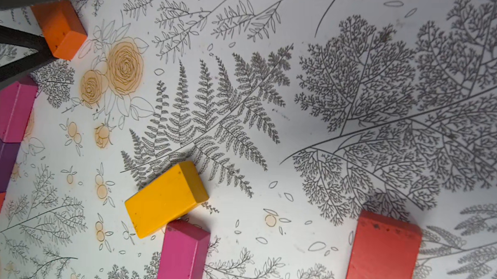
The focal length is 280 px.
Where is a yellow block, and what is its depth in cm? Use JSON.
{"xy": [173, 194], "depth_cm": 18.8}
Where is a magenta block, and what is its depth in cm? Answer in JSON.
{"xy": [184, 253], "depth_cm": 18.8}
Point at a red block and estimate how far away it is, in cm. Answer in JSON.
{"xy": [387, 241], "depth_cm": 13.7}
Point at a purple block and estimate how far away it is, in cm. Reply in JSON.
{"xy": [0, 153], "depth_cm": 27.3}
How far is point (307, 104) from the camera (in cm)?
16.3
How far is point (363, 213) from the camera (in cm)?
14.7
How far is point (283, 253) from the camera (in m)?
0.17
